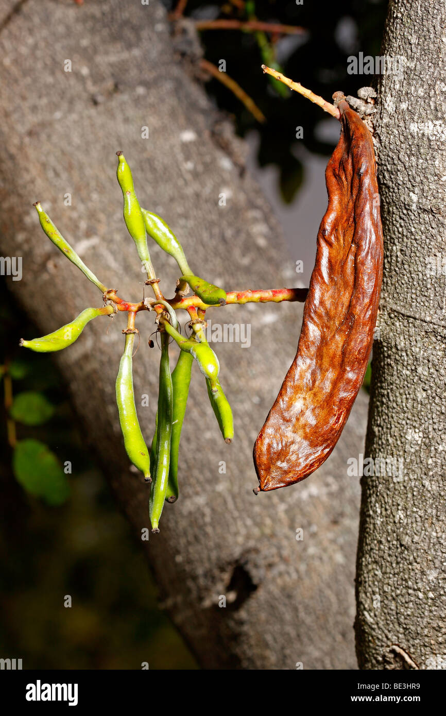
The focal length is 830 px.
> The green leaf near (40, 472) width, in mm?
I'd say 29 mm.
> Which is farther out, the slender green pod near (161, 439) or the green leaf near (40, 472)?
The green leaf is the farther one.
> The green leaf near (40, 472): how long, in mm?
50 mm, roughly.
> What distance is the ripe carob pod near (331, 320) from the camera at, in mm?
310 mm from the camera.
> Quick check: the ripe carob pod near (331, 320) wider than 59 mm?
no
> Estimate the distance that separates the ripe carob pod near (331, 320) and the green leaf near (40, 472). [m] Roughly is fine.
Around 0.30 m, point to point.
